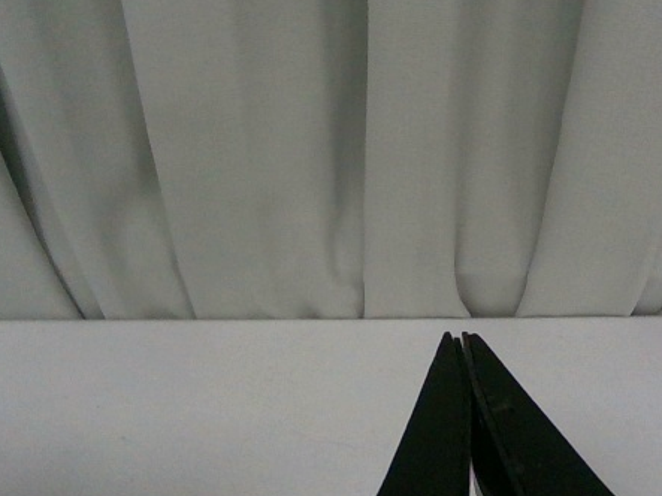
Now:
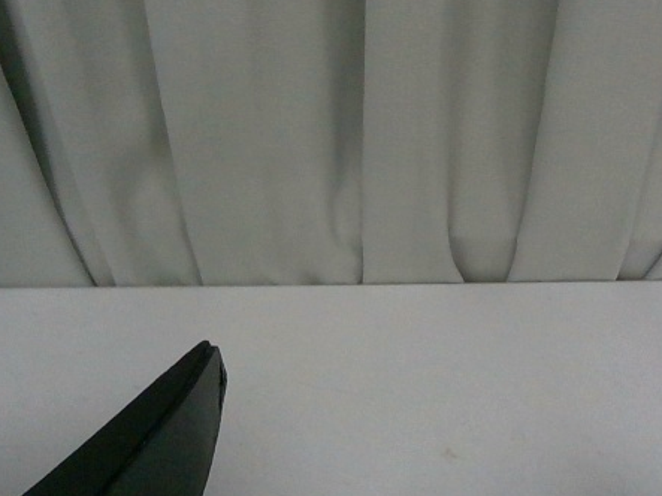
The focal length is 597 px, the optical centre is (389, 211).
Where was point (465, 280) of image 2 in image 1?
[471, 314]
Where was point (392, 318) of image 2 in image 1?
[394, 357]
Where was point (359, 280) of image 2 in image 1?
[360, 314]
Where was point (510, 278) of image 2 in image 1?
[519, 313]
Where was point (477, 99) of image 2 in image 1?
[488, 131]
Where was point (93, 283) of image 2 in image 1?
[81, 315]
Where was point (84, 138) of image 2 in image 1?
[65, 170]
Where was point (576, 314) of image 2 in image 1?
[589, 353]
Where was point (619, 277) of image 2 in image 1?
[634, 312]
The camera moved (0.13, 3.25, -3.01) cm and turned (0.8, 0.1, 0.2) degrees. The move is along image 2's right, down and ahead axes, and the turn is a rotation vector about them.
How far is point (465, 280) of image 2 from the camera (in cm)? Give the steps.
Same point in image 1: (471, 314)
Lens distortion: small
Without the rotation = (471, 314) rotated by (-0.8, -0.1, -0.2) degrees = (471, 322)
Disparity in y = 322 - 280 = 42 px
Pixels from centre = 322 - 211 = 111 px
Depth = (focal length × move down - pixels from centre × move ahead) / disparity = (597 × 3.25 - 111 × (-3.01)) / 42 = (1940.25 - (-334.11)) / 42 = 2274.36 / 42 = 54.2 cm
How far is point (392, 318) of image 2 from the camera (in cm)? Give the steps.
Same point in image 1: (394, 357)
Lens distortion: small
Without the rotation = (394, 357) rotated by (-0.8, -0.1, -0.2) degrees = (393, 366)
Disparity in y = 366 - 318 = 48 px
Pixels from centre = 366 - 211 = 155 px
Depth = (focal length × move down - pixels from centre × move ahead) / disparity = (597 × 3.25 - 155 × (-3.01)) / 48 = (1940.25 - (-466.55)) / 48 = 2406.8 / 48 = 50.1 cm
